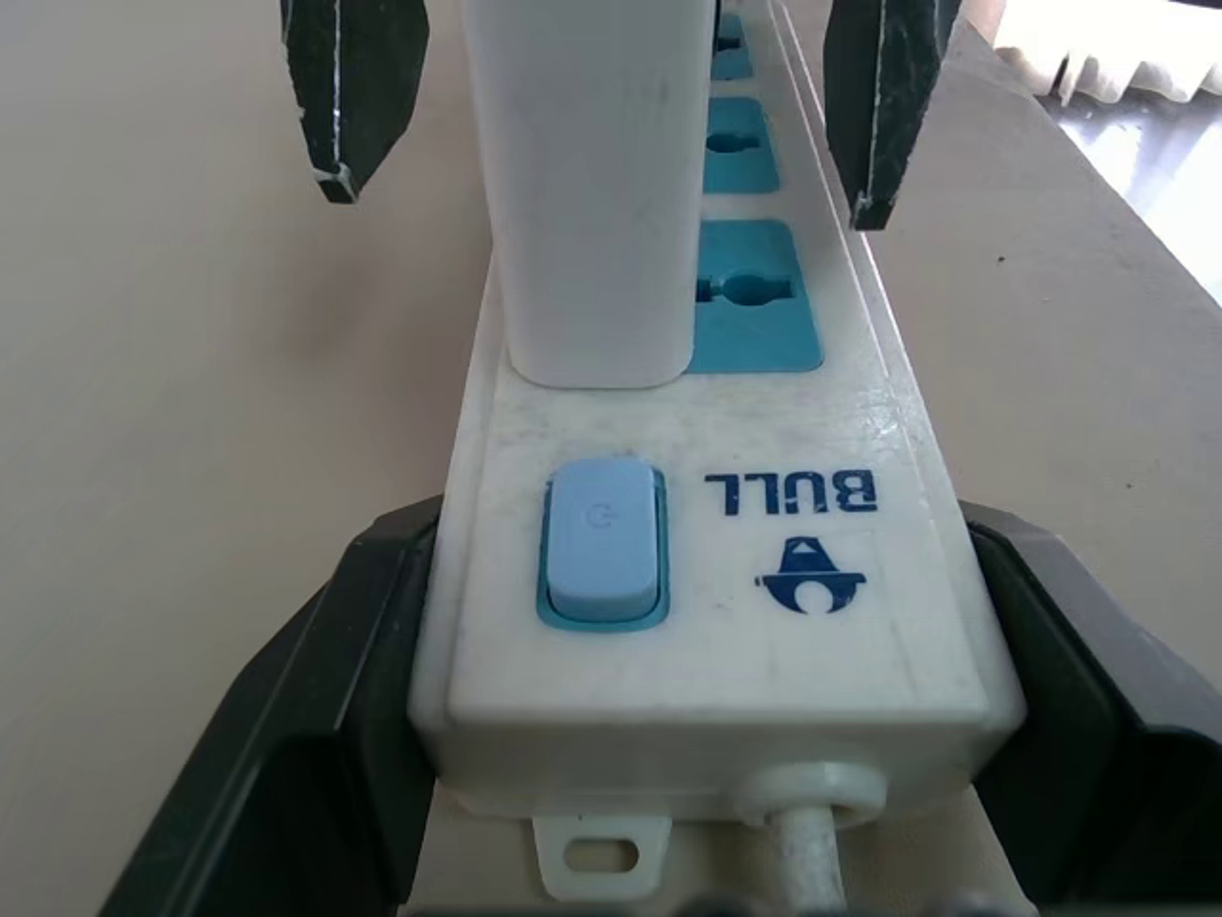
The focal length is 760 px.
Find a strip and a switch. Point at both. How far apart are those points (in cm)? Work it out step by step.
Strip: pixel (821, 633), depth ≈ 7.1 cm
Switch: pixel (606, 545), depth ≈ 7.4 cm
Gap in the image plane ≈ 2.2 cm
Depth gap = 7.4 − 7.1 = 0.3 cm
Distance = √(gap in the image plane² + depth gap²) = √(2.2² + 0.3²) = 2.2 cm
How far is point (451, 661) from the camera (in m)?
0.07
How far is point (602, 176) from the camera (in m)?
0.07
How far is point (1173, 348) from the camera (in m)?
0.15
